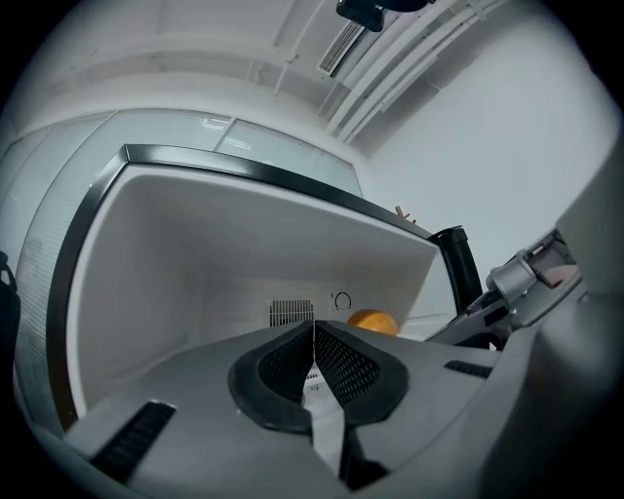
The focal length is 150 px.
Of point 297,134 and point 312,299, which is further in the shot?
point 297,134

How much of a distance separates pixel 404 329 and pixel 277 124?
1.402 metres

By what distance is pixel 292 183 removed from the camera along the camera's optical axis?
9.2 cm

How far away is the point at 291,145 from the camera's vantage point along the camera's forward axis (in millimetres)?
914

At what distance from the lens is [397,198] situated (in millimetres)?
1080

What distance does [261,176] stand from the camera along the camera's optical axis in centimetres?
8.2

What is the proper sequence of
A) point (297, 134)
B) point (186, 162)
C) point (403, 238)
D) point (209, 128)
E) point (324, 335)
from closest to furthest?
1. point (186, 162)
2. point (324, 335)
3. point (403, 238)
4. point (209, 128)
5. point (297, 134)

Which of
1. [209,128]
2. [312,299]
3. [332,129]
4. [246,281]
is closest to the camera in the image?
[246,281]

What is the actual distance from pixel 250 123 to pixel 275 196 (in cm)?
120.6

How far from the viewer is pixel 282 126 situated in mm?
949

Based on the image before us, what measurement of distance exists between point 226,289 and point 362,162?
1.583 m

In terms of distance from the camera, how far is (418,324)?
199 millimetres

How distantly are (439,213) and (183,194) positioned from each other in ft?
3.800

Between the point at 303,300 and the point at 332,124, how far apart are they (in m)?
1.582

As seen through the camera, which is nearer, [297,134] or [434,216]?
[434,216]

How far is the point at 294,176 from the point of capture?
0.095 metres

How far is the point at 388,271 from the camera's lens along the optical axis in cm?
25.5

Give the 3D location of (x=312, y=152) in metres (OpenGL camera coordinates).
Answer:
(-0.006, 0.733, -0.999)

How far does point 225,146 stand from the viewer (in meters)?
0.659

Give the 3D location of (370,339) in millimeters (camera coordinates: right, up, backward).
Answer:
(34, -53, -75)

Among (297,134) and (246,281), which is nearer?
(246,281)

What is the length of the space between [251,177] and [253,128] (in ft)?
3.772

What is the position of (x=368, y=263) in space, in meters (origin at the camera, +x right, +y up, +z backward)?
(0.081, -0.022, -0.211)
